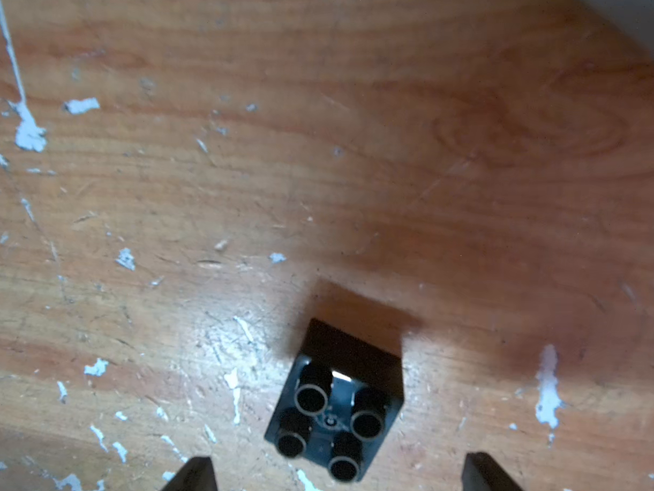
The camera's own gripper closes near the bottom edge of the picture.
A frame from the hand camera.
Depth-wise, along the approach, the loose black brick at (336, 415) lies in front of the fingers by 1.1 cm.
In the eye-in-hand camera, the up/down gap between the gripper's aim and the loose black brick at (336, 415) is 0.7 cm up.
